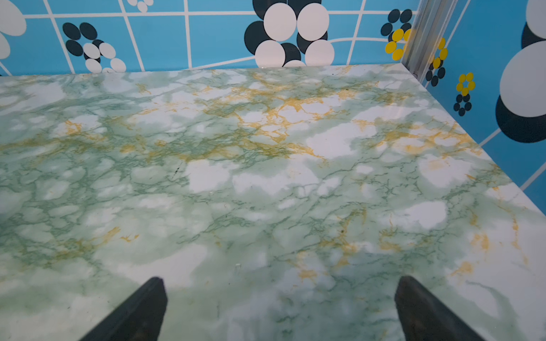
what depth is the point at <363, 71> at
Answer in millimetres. 388
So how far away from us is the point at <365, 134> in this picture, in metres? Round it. 0.28
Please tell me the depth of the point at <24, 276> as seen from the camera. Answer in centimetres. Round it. 18
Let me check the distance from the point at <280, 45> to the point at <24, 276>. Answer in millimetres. 406
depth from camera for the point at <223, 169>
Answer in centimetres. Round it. 25
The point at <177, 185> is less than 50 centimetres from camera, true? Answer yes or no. Yes
